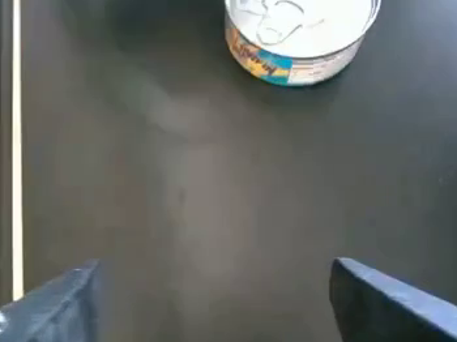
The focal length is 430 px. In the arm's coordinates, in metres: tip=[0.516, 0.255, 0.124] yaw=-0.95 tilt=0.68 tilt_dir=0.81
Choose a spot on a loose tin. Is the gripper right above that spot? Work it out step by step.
Loose tin: at (302, 29)
Going straight down, the gripper lands at: (241, 317)
Gap right in the image ≈ 0.039 m
Gap up in the image ≈ 0.158 m
Image right, in the arm's axes = (cos(yaw), sin(yaw)) = (cos(-0.95), sin(-0.95)) = (0.582, -0.813)
Image up, in the arm's axes = (-sin(yaw), cos(yaw)) = (0.813, 0.582)
Move = gap right * image right + gap up * image up = 0.039 * (0.582, -0.813) + 0.158 * (0.813, 0.582) = (0.151, 0.060) m
New position = tip + move = (0.516, 0.255) + (0.151, 0.060) = (0.667, 0.315) m
Length of the move = sqrt(0.151^2 + 0.060^2) = 0.162 m
Lined up (within 0.02 m)? 0.162 >= 0.02, so no
